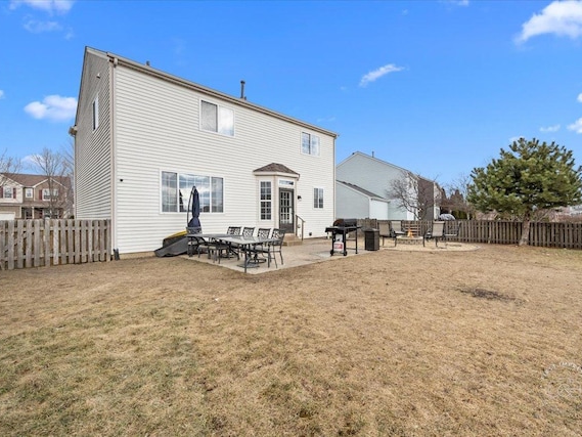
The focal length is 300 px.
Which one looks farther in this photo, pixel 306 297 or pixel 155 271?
pixel 155 271

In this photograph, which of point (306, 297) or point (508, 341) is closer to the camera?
point (508, 341)

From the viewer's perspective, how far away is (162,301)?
5.06 metres

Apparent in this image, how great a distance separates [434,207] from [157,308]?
2991 centimetres

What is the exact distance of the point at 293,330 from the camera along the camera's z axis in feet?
12.6

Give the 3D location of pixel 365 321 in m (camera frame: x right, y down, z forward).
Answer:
(1.04, 1.44, 4.12)

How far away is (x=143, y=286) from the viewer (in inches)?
243

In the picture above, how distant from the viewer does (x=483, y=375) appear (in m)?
2.75

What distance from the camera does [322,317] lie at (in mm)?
4275

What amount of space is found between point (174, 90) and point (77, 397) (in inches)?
446

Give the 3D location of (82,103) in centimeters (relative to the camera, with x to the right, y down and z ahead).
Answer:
(-1072, -590, 1543)

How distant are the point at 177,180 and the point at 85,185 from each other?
6574mm

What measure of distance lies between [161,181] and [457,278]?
10041mm

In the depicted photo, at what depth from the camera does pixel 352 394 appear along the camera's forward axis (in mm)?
2471

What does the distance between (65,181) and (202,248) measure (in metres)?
32.9

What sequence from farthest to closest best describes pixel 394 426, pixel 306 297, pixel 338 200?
pixel 338 200 → pixel 306 297 → pixel 394 426

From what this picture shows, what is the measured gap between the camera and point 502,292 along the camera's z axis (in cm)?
570

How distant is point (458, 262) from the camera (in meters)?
9.29

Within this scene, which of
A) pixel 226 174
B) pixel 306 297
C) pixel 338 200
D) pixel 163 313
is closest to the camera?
pixel 163 313

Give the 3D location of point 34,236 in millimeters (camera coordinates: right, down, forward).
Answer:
(-7286, 521, 8550)

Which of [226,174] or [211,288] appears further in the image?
[226,174]

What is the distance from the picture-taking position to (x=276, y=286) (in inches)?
242

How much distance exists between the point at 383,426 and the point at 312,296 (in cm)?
329
